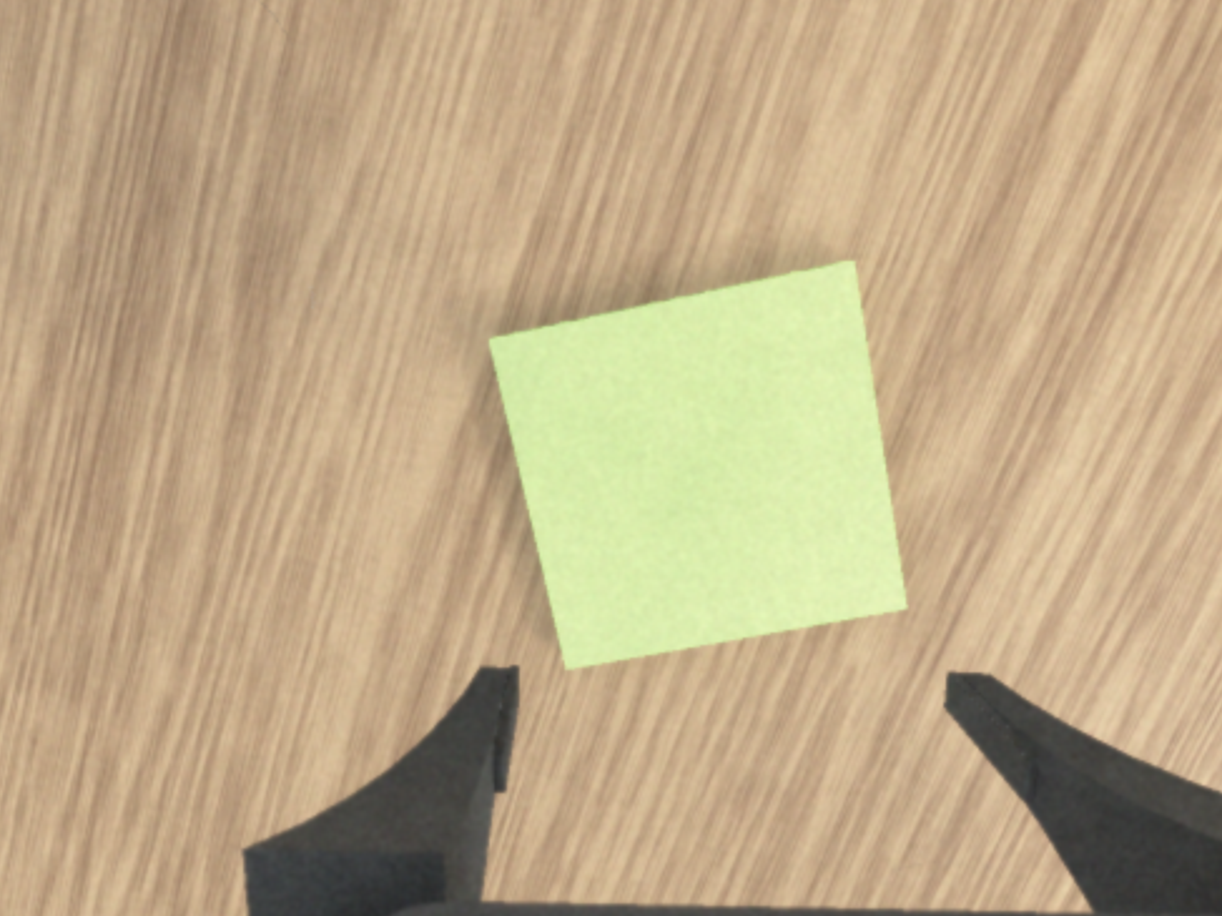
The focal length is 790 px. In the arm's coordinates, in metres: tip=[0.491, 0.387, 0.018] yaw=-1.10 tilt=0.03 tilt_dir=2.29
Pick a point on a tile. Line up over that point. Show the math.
Tile: pixel (703, 465)
Spot straight below the gripper: (687, 543)
Error right in the picture: about 0.003 m
Error up in the picture: about 0.019 m
Picture right, in the arm's axes = (cos(yaw), sin(yaw)) = (cos(-1.10), sin(-1.10)) = (0.454, -0.891)
Picture up, in the arm's axes = (-sin(yaw), cos(yaw)) = (0.891, 0.454)
Move = error right * picture right + error up * picture up = 0.003 * (0.454, -0.891) + 0.019 * (0.891, 0.454) = (0.018, 0.006) m
Target = tip + move = (0.491, 0.387) + (0.018, 0.006) = (0.509, 0.393) m
Length of the move = sqrt(0.018^2 + 0.006^2) = 0.019 m
Already lined up (within 0.02 m)? 0.019 < 0.02, so yes
